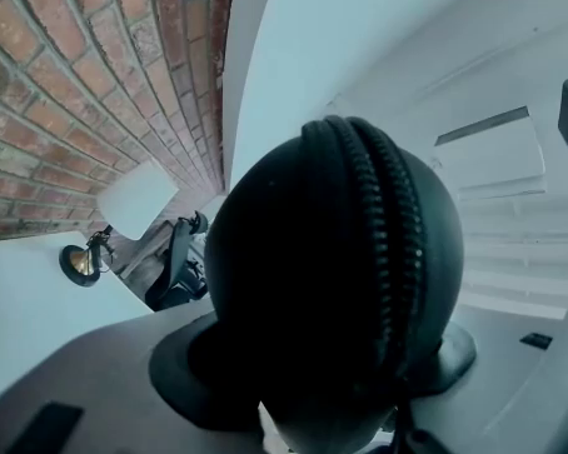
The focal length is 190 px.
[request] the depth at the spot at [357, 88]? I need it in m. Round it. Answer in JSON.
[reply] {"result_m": 1.67}
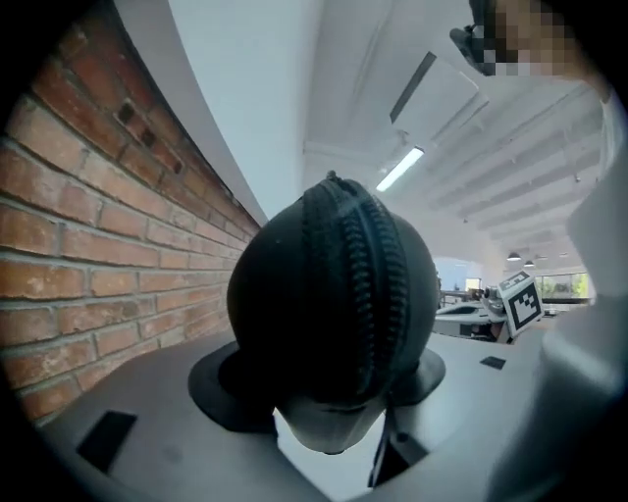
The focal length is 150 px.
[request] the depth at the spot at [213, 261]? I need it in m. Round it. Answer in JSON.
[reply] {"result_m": 0.52}
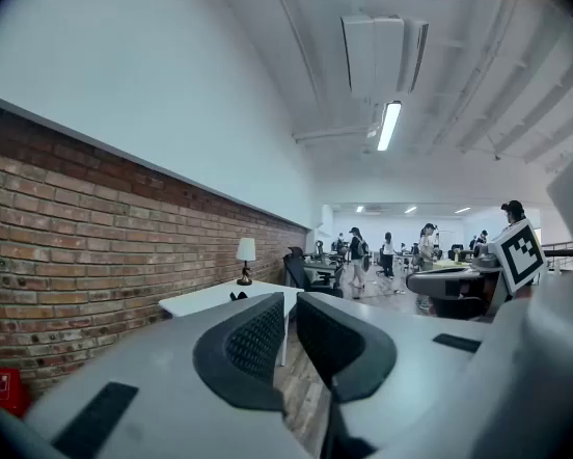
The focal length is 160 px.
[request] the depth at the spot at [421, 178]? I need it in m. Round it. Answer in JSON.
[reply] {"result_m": 2.84}
